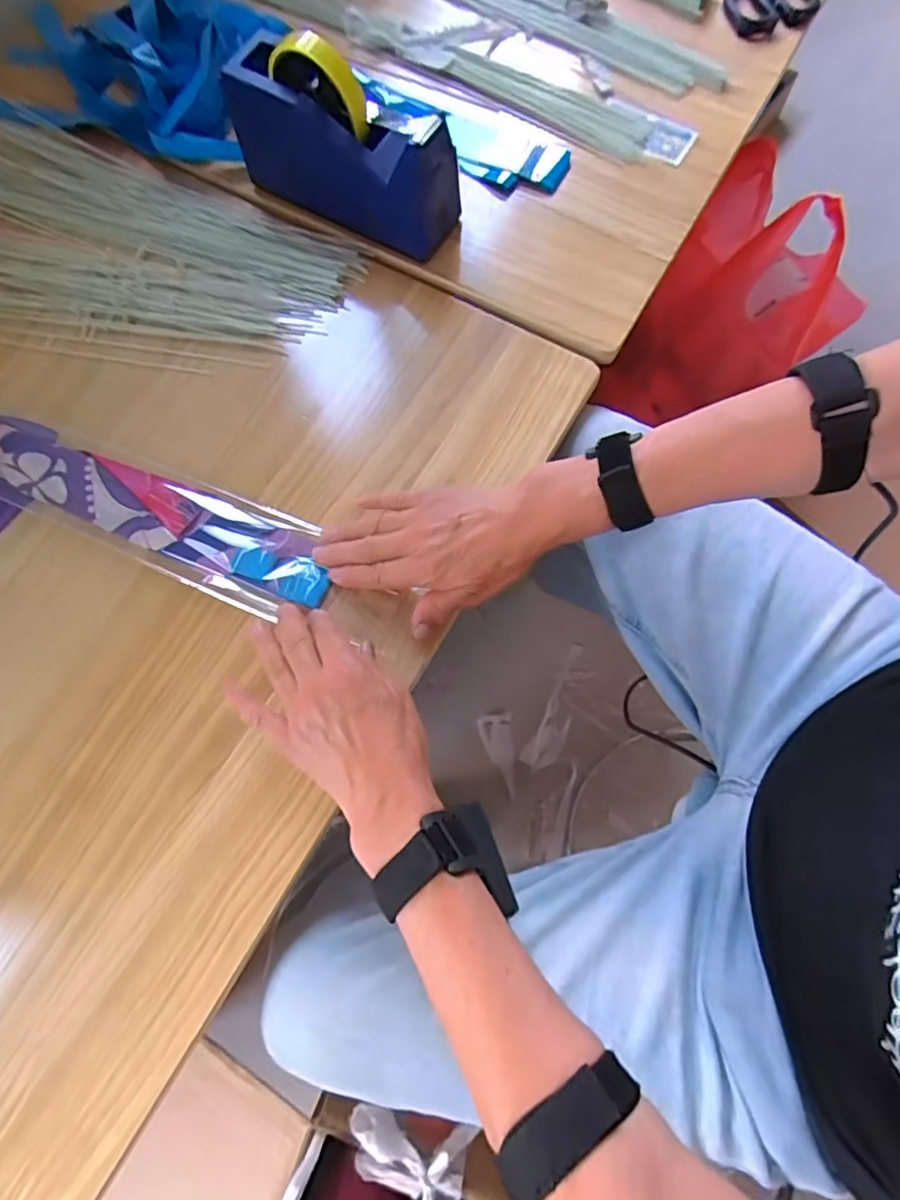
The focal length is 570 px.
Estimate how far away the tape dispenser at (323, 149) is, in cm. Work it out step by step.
Edge pixels: (224, 90), (460, 208)
Real size ≈ 22.9 cm
Apparent size = sqrt((460 - 224)^2 + (208 - 90)^2) = 264 px
Depth = focal length * real size / apparent size = 570 * 22.9 / 264 = 49.4 cm
